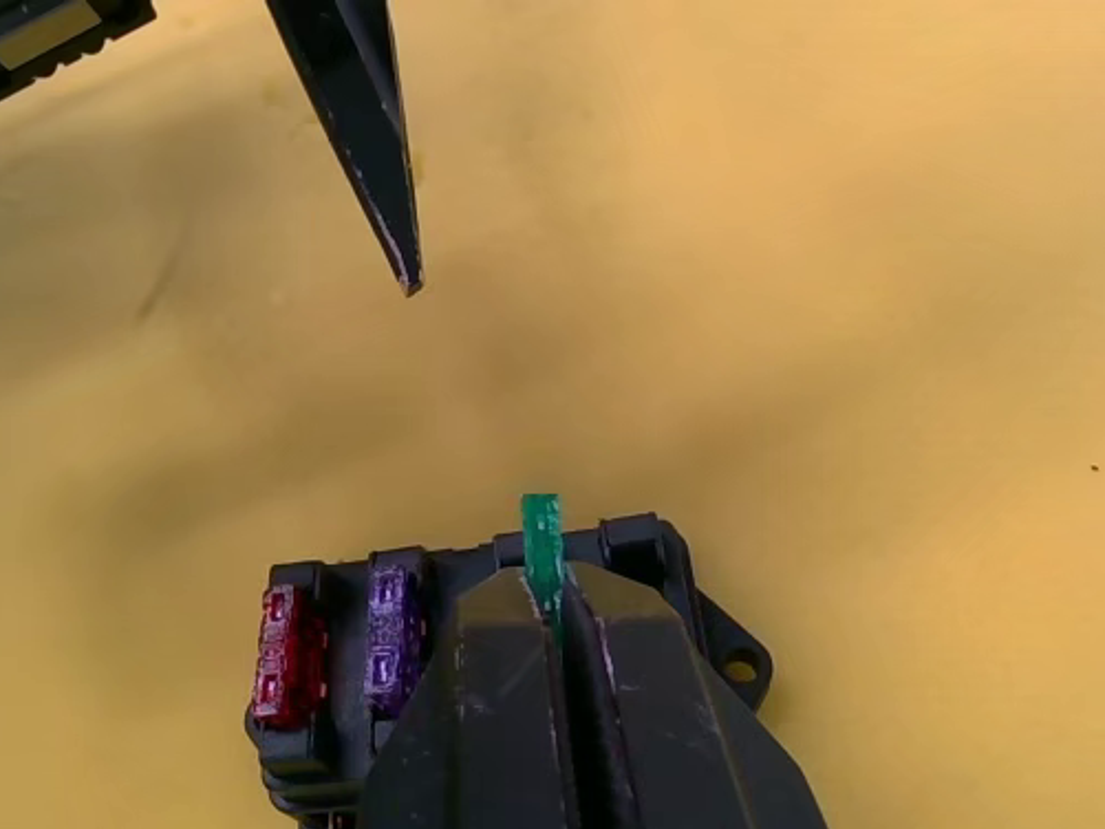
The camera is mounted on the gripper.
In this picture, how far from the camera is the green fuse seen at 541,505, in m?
0.107 m.
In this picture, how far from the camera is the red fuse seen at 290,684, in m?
0.121 m.
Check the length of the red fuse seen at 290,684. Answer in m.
0.021 m.
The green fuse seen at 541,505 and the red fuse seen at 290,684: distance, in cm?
4.4 cm.
